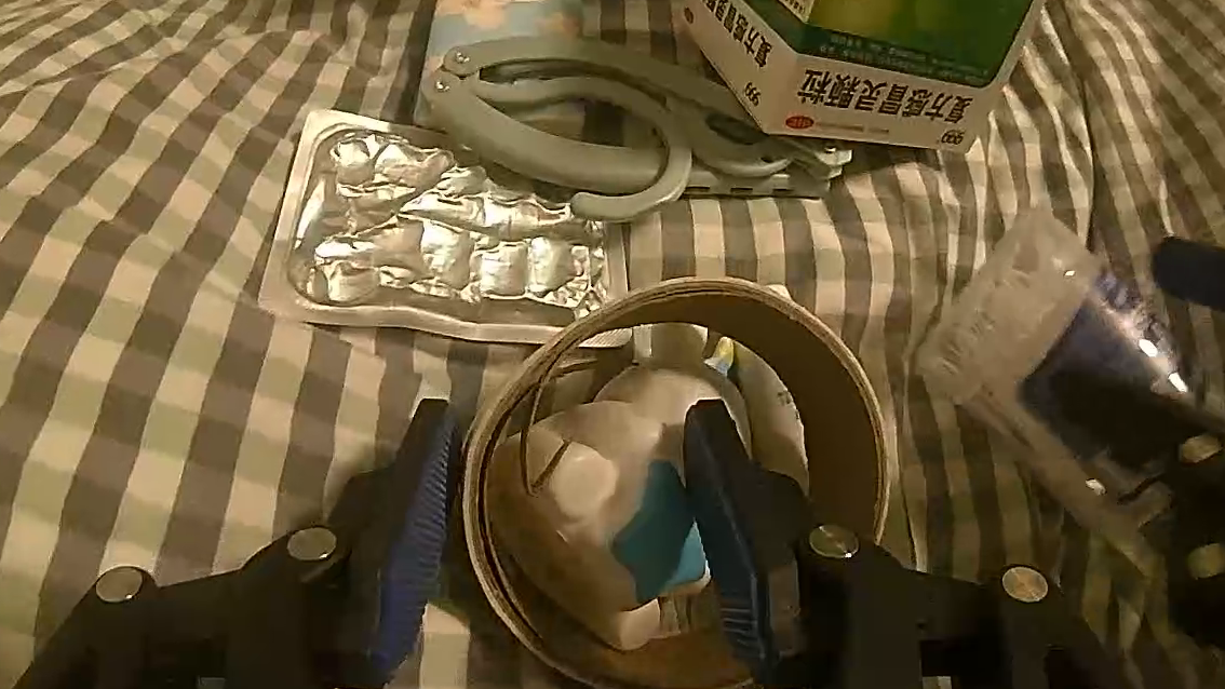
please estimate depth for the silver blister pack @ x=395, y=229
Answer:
About 16.6 cm.
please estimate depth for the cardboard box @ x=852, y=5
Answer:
About 15.2 cm.
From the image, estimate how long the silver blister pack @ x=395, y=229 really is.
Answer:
Looks like 9.3 cm.
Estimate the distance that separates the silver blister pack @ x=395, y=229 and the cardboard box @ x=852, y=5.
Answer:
About 13.1 cm.
